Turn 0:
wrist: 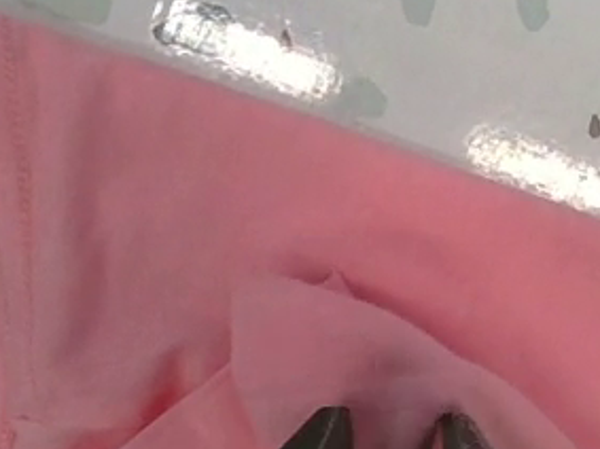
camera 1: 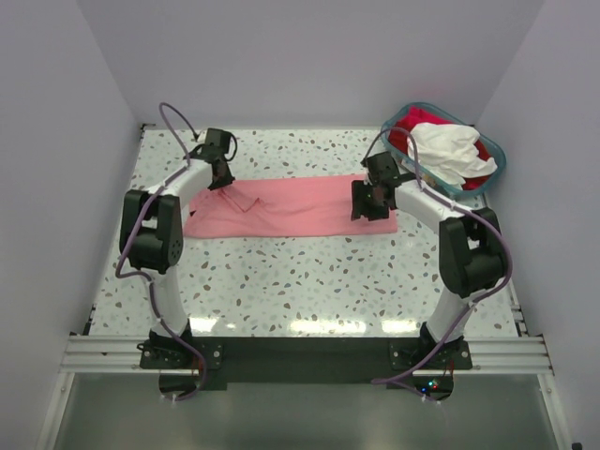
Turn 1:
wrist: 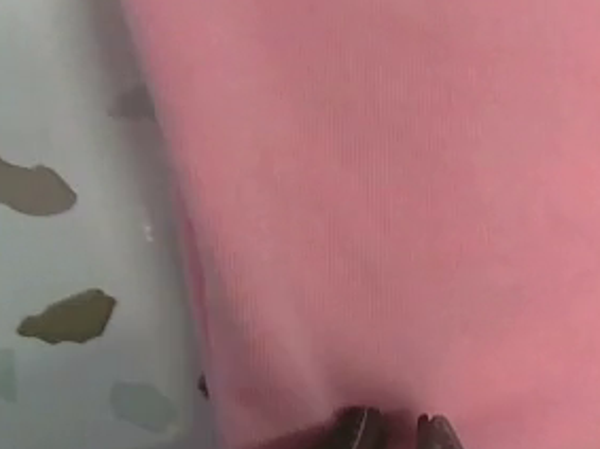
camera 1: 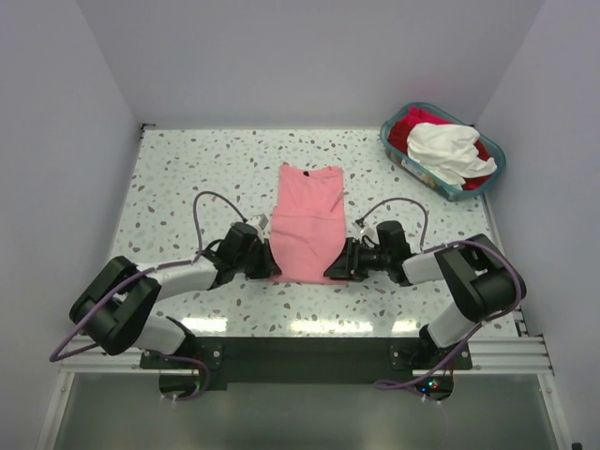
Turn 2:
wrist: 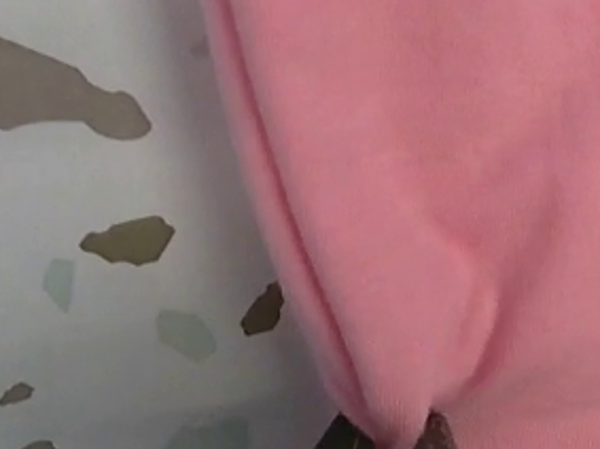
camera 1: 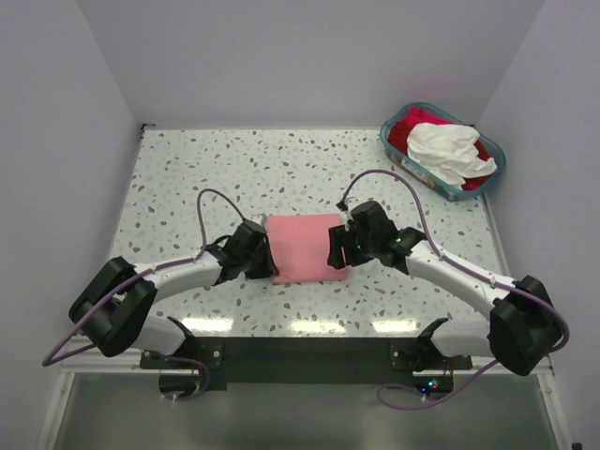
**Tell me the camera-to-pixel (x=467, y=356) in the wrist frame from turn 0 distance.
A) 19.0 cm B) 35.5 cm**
A)

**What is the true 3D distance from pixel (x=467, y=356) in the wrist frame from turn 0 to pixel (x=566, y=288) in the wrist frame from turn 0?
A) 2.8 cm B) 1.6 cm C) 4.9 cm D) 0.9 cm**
A)

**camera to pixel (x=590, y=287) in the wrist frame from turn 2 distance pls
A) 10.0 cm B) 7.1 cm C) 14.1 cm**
C)

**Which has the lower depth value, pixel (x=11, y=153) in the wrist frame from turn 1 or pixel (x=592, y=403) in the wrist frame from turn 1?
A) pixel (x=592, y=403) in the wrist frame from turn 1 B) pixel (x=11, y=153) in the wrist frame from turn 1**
B)

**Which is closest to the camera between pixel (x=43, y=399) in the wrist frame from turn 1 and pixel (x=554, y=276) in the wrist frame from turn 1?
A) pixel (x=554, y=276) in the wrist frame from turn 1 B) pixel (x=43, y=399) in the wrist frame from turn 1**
B)

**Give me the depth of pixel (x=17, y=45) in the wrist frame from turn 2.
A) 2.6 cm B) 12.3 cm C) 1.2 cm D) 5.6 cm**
B)

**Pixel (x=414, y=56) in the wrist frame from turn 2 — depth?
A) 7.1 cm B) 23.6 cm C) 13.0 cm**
C)

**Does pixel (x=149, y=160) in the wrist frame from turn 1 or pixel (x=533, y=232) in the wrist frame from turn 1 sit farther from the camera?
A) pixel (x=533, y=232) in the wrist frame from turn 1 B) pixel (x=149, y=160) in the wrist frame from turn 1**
A)

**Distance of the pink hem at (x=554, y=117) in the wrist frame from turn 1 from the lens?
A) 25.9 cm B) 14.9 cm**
B)

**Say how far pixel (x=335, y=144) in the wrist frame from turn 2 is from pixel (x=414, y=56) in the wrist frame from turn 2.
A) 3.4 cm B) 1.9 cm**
B)

